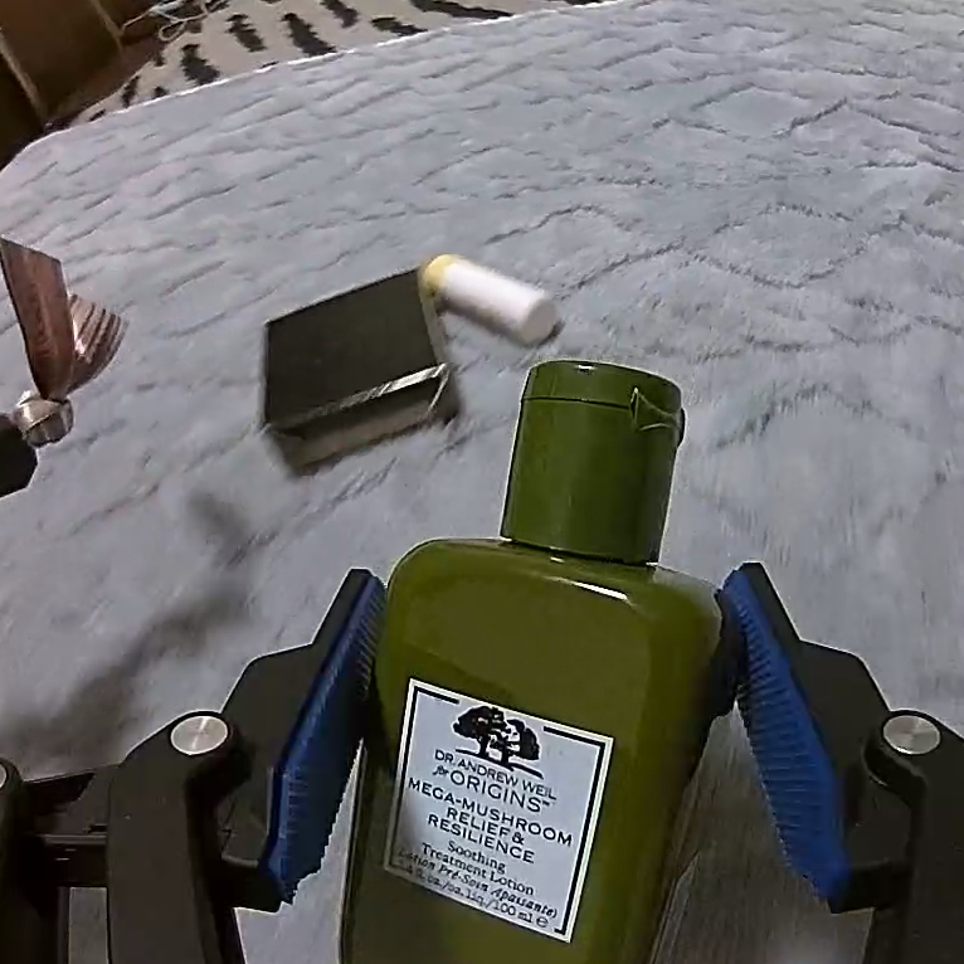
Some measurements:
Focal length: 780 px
Q: For a time-of-flight sensor at the lens, would the olive-green lotion bottle seen at [538, 754] or the yellow cap seen at [436, 273] return its echo earlier? Choose the olive-green lotion bottle seen at [538, 754] or the yellow cap seen at [436, 273].
A. the yellow cap
B. the olive-green lotion bottle
A: B
Q: With equal real widths, which would appear narrower in the image: the olive-green lotion bottle seen at [538, 754] or the yellow cap seen at [436, 273]?
A. the yellow cap
B. the olive-green lotion bottle
A: A
